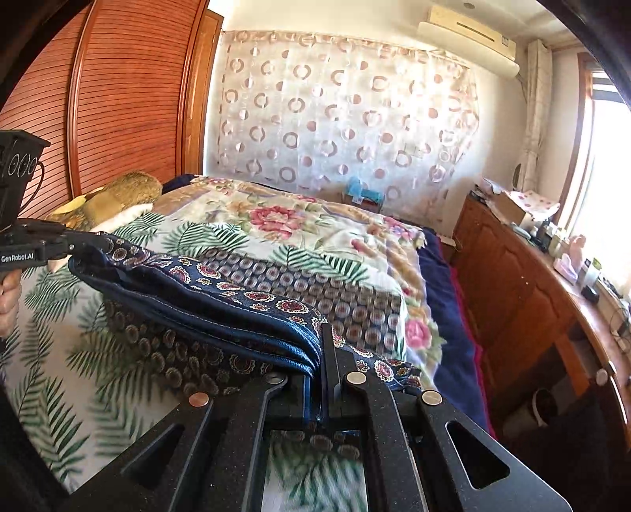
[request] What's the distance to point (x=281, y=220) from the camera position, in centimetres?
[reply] 107.0 cm.
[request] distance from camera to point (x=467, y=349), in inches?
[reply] 23.9 in.
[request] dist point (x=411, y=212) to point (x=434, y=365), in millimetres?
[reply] 1553 mm.
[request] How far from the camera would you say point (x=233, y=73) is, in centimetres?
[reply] 151.7 cm.
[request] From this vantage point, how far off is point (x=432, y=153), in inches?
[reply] 62.0 in.
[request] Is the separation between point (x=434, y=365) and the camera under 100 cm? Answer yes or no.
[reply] Yes.
